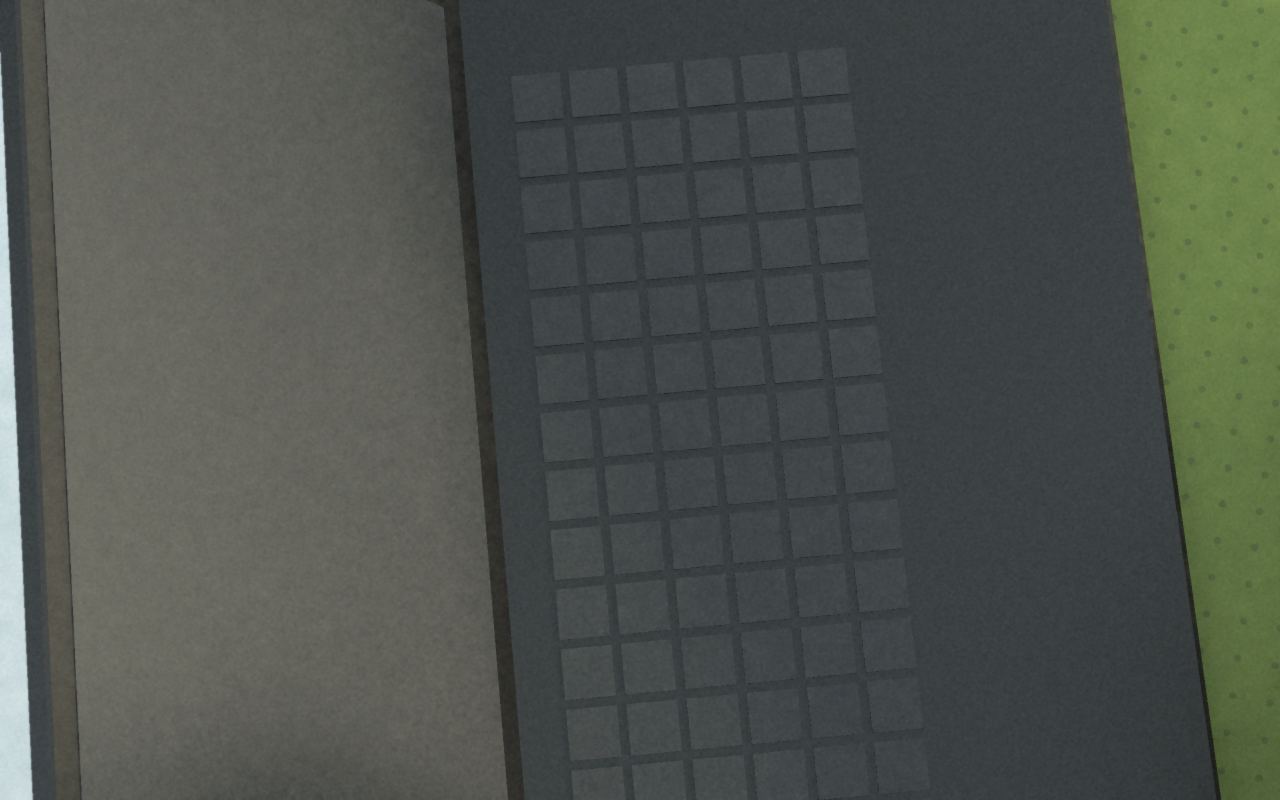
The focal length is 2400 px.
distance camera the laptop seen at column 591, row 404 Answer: approx. 773 millimeters
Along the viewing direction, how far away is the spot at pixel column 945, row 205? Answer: approx. 786 millimeters
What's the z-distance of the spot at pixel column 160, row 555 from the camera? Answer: approx. 627 millimeters
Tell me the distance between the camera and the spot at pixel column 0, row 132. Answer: approx. 1672 millimeters
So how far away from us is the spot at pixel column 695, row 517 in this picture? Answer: approx. 765 millimeters
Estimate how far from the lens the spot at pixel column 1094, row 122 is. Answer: approx. 792 millimeters
